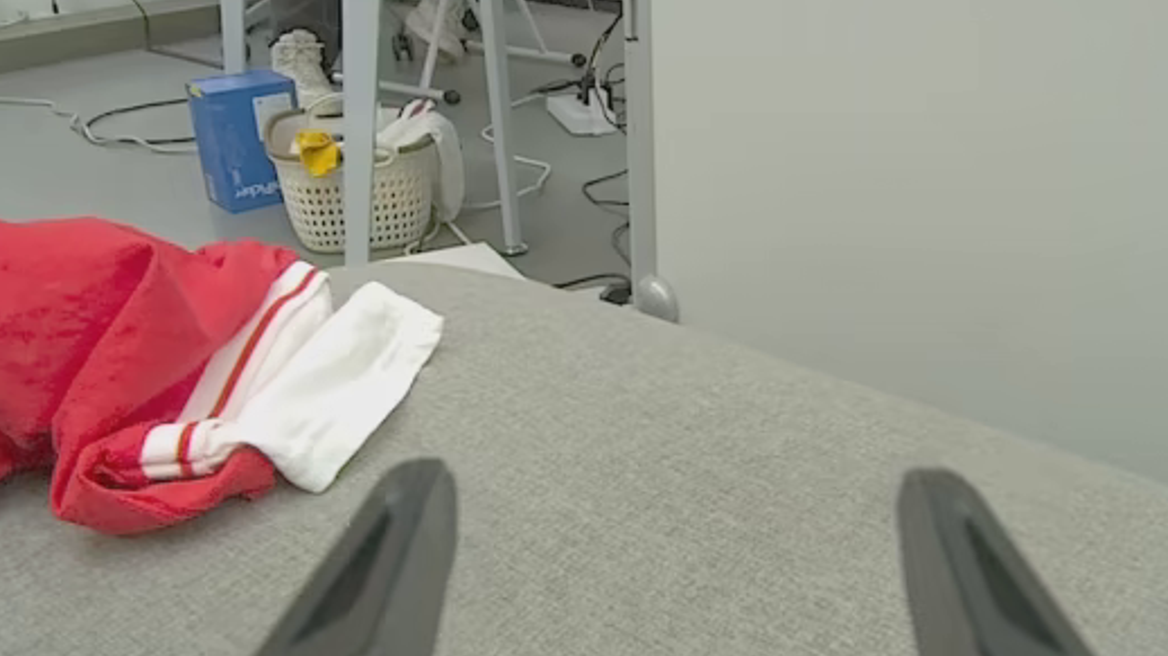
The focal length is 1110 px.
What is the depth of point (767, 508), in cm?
34.2
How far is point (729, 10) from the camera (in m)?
0.66
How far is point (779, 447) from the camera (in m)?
0.38
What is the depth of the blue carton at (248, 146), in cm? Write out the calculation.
Real span ≈ 19.2 cm
Edge pixels: (237, 72), (258, 208)
Span in pixels = √((258 − 237)² + (208 − 72)²) = 138 px
Depth = focal length × real span / span in pixels = 1110 × 19.2 / 138 = 154.4 cm
